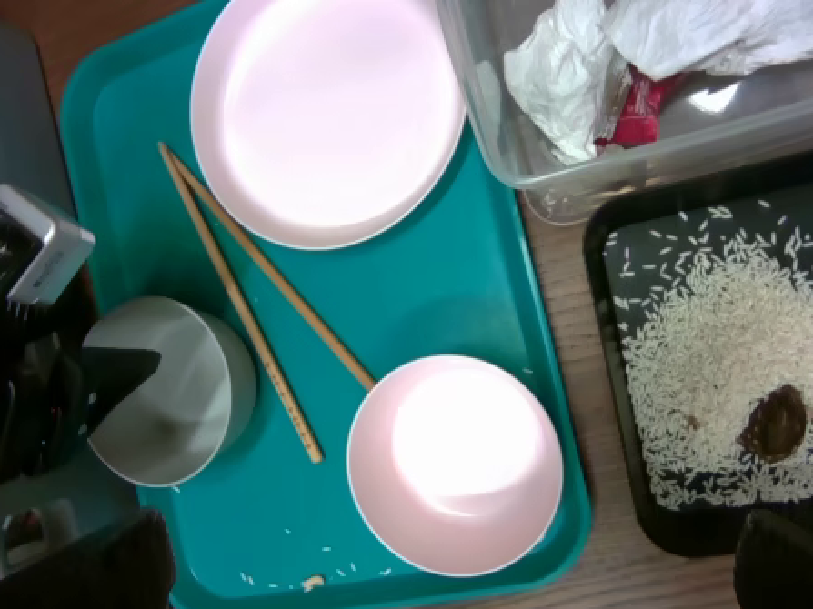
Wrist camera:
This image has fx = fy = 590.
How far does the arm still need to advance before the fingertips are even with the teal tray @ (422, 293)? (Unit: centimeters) ~26.9 centimeters
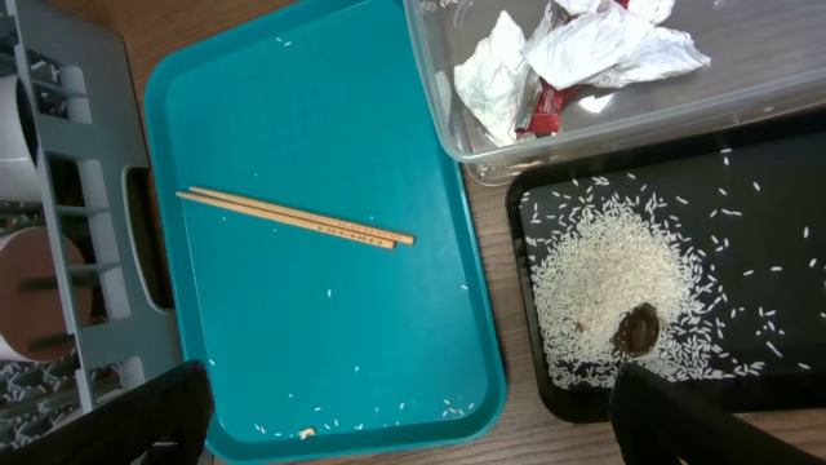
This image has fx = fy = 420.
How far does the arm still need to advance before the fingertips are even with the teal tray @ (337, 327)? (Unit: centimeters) ~24.2 centimeters
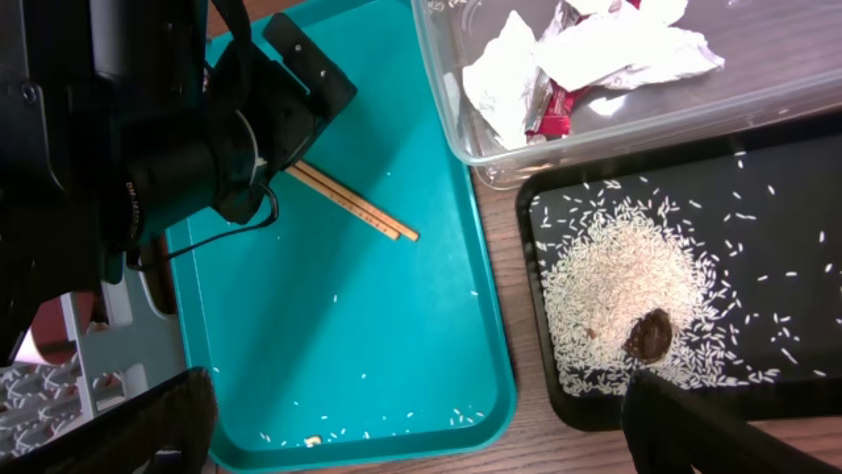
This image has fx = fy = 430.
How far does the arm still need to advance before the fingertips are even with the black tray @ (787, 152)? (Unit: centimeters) ~22.9 centimeters
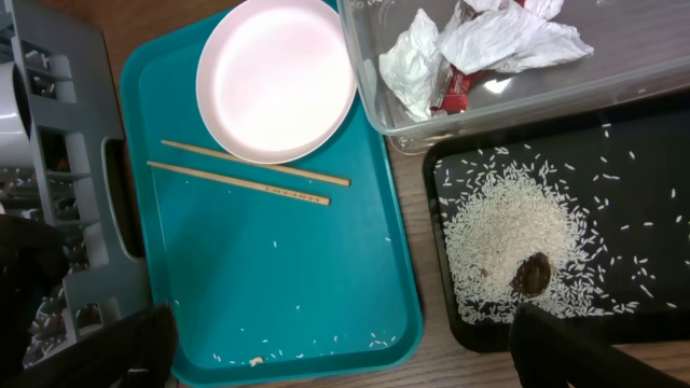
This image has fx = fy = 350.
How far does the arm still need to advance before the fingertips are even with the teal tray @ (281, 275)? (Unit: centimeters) ~24.0 centimeters
